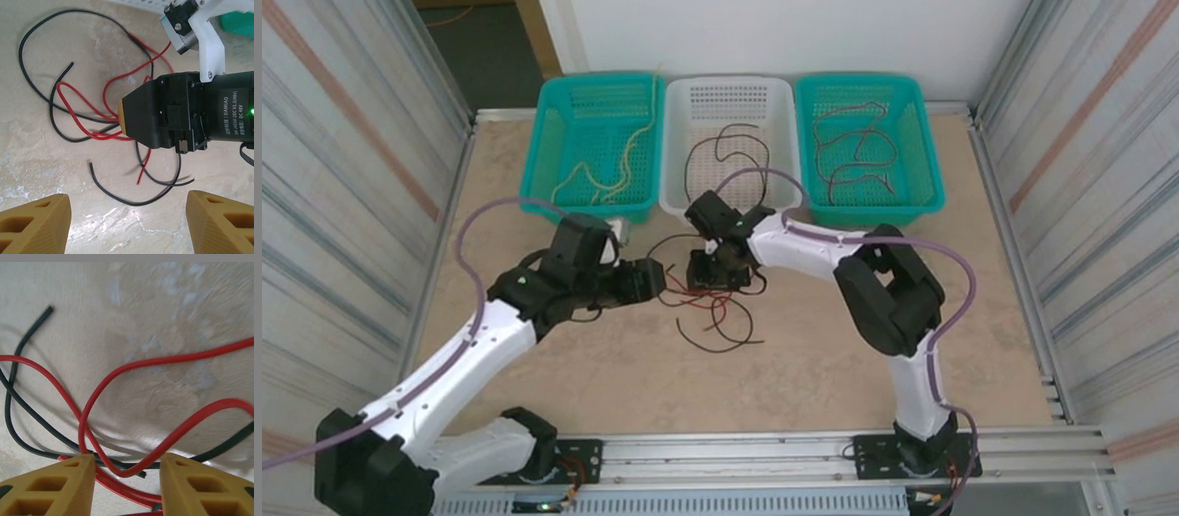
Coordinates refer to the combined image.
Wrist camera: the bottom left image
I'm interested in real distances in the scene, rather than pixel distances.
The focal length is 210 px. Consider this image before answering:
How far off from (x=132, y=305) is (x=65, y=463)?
0.236 feet

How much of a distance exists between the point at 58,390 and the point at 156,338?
0.061 m

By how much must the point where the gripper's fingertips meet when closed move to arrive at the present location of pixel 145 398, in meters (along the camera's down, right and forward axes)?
(-0.029, 0.008, 0.007)

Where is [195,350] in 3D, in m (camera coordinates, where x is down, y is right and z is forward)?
(-0.016, 0.029, 0.087)

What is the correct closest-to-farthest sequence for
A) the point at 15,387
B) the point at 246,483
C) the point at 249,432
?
the point at 246,483, the point at 249,432, the point at 15,387

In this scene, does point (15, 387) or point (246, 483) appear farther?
point (15, 387)

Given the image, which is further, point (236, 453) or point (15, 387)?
point (15, 387)

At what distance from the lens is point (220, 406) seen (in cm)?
8.8

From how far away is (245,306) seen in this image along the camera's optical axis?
0.077m

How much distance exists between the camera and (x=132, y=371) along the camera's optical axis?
10.0 cm

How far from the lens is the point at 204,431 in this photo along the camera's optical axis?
9.5cm

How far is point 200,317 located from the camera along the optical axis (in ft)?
0.272

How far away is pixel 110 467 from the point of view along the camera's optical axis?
11.3 centimetres

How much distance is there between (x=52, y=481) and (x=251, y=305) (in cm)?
9.6

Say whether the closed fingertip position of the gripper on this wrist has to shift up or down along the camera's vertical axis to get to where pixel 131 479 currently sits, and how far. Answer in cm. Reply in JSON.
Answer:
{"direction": "down", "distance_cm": 1.8}

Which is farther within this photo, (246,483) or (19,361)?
(19,361)

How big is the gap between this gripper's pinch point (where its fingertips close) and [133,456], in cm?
1.9

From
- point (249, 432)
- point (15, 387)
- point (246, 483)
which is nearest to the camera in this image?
point (246, 483)

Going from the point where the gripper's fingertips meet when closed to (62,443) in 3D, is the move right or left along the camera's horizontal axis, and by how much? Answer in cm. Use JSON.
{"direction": "left", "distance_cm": 4.0}

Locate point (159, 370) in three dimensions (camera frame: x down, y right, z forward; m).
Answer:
(-0.009, 0.015, 0.095)

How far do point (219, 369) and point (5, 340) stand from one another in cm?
11.8

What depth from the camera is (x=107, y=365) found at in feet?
0.340

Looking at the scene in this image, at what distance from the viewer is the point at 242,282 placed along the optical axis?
0.075 meters

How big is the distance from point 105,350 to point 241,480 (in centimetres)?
7.7

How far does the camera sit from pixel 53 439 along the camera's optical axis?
131 mm

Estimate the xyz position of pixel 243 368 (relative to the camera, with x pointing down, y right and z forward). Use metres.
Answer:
(-0.008, 0.047, 0.083)

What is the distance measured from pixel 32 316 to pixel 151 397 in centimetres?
7.7
